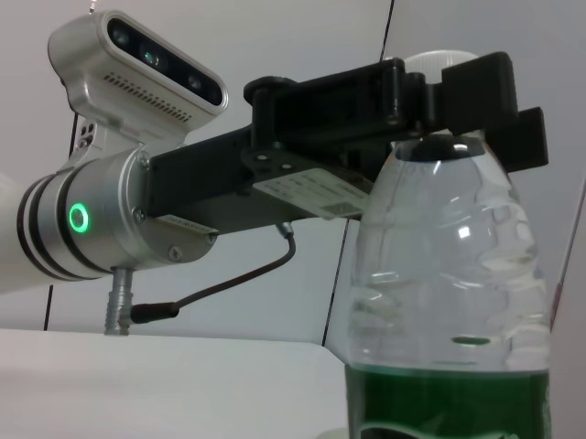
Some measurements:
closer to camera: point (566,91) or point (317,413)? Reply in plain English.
Point (566,91) is closer to the camera.

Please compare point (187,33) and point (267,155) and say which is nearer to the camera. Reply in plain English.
Point (267,155), by the look of it.

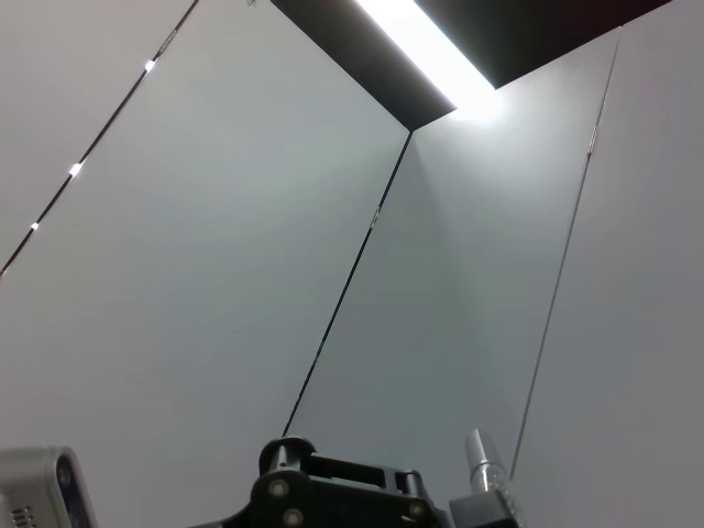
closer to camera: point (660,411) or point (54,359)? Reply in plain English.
Point (660,411) is closer to the camera.

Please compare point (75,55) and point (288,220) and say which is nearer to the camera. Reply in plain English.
Point (75,55), by the look of it.

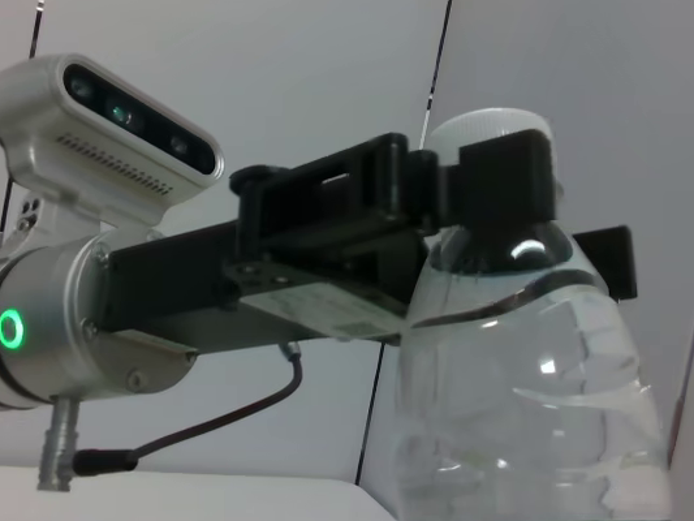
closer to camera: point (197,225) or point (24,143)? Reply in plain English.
Point (24,143) is closer to the camera.

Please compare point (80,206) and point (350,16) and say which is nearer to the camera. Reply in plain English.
Point (80,206), by the look of it.

